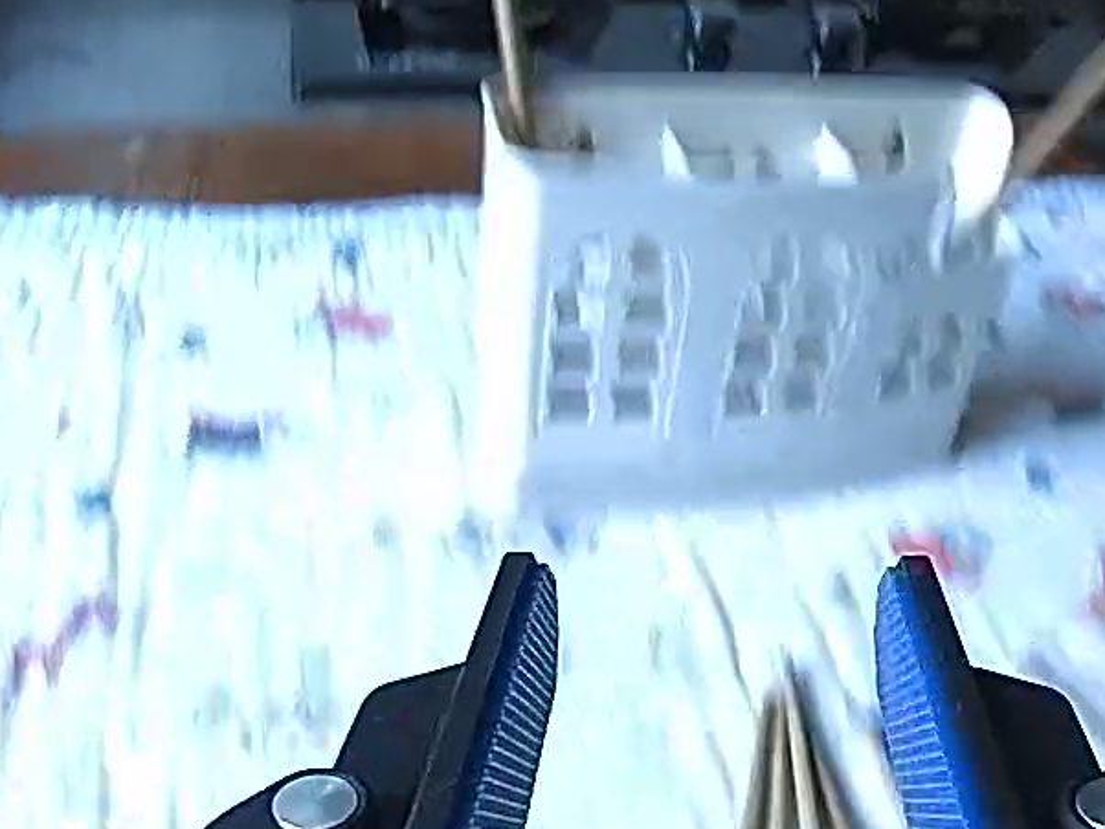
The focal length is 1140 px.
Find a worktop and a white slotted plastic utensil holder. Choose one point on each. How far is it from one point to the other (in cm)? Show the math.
Worktop: at (118, 514), depth ≈ 36.3 cm
White slotted plastic utensil holder: at (755, 288), depth ≈ 36.8 cm
Gap across the image ≈ 24.2 cm
Depth gap = 36.8 − 36.3 = 0.5 cm
Total distance = √(gap across the image² + depth gap²) = √(24.2² + 0.5²) = 24.2 cm
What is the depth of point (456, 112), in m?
0.703
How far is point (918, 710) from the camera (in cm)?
9.5
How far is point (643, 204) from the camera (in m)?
0.339
